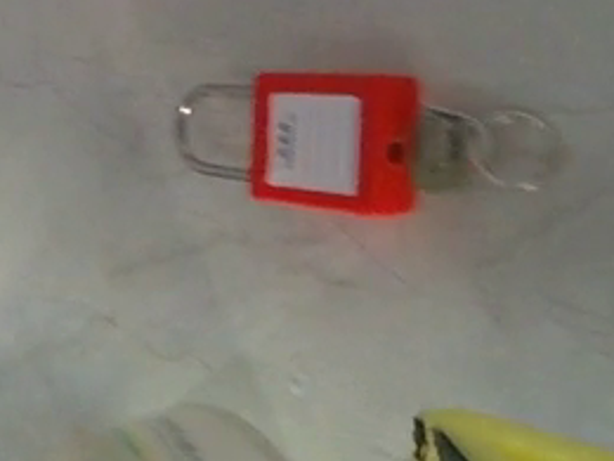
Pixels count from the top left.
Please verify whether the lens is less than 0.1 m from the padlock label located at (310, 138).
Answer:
No
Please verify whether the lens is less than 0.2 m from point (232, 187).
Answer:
No
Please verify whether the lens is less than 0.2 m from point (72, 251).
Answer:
No
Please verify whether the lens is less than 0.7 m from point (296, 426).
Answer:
Yes
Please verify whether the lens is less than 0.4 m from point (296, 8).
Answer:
Yes
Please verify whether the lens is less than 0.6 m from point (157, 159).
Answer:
Yes
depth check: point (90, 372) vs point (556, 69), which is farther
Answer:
point (90, 372)
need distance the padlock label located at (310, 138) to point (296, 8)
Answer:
Somewhere around 0.049 m.
